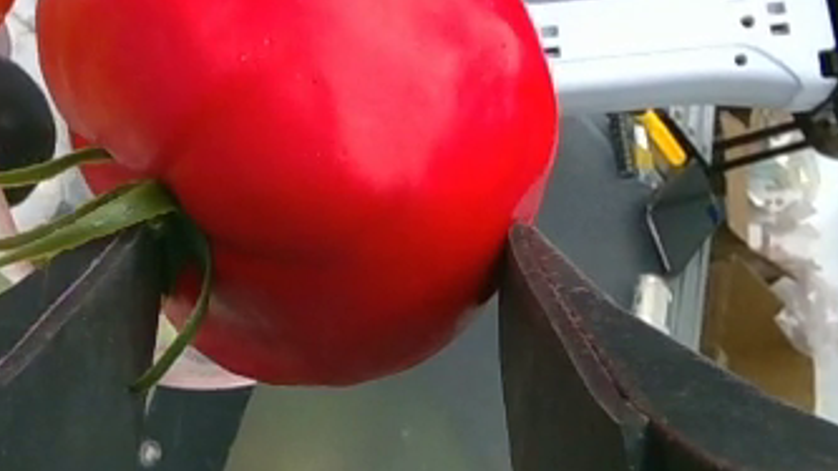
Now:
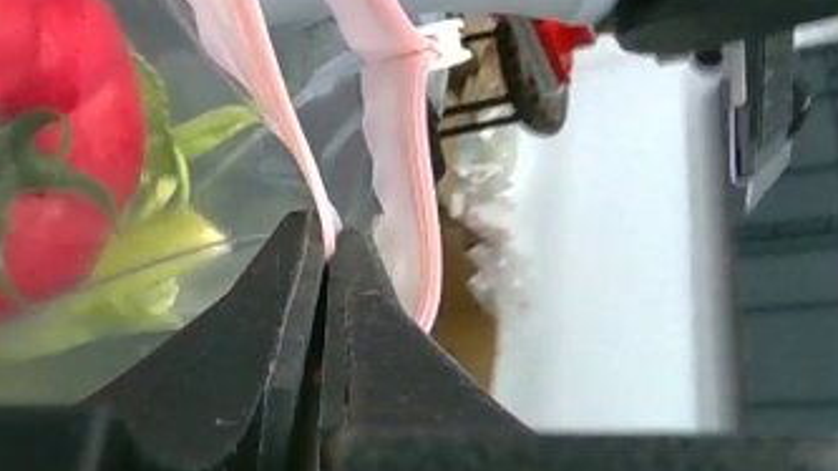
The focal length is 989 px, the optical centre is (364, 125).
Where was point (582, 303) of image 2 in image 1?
out of view
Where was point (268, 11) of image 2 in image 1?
hidden
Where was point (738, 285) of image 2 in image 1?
out of view
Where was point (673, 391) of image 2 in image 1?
out of view
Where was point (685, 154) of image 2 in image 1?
out of view
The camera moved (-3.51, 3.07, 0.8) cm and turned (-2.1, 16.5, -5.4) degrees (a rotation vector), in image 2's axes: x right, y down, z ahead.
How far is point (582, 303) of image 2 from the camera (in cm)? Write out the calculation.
Same point in image 1: out of view, so can't triangulate
Depth ≈ 250.5 cm
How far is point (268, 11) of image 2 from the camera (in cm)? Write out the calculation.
Same point in image 1: hidden, so can't triangulate
Depth ≈ 44.4 cm
